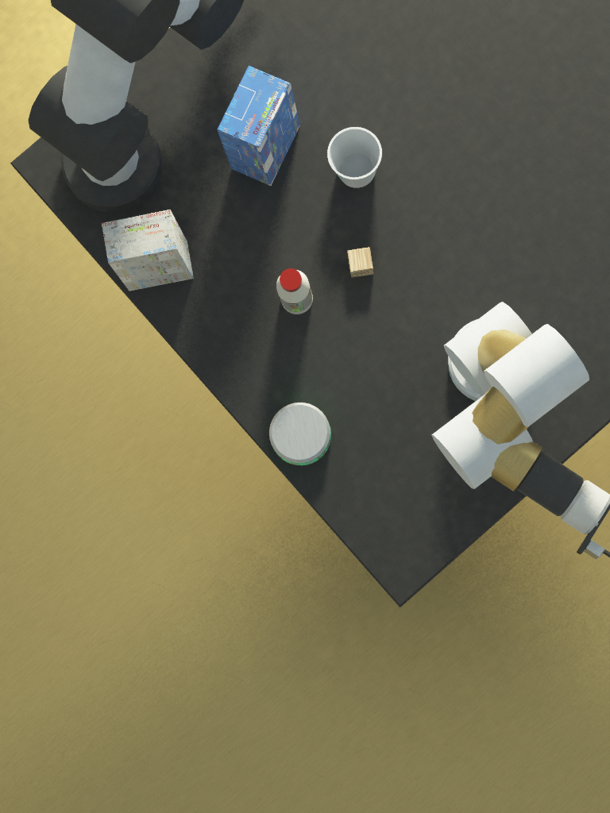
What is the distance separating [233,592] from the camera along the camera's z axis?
3.196 m

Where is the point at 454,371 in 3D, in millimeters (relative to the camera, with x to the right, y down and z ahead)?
(207, -49, 2321)

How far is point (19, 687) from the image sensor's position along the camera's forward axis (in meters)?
3.195

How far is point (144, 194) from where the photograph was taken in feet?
7.889

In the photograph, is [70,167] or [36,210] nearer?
[70,167]

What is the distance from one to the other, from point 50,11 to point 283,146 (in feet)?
4.006

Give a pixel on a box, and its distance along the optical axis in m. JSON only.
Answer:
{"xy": [259, 125], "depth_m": 2.253}

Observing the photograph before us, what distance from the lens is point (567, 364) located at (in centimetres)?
206.3

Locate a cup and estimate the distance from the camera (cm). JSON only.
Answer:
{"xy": [355, 156], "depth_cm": 241.4}

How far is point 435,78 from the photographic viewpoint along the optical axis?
2429 mm

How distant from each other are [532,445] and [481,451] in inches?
2.79

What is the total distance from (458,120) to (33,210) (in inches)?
47.53

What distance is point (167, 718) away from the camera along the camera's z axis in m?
3.165

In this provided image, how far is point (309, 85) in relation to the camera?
2.441m

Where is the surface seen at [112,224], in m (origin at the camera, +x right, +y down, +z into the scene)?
(-0.259, -0.245, 2.256)

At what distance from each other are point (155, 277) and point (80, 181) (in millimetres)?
185

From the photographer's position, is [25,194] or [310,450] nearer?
[310,450]

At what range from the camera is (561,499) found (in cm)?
214.0

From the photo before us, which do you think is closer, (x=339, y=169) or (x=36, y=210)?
(x=339, y=169)
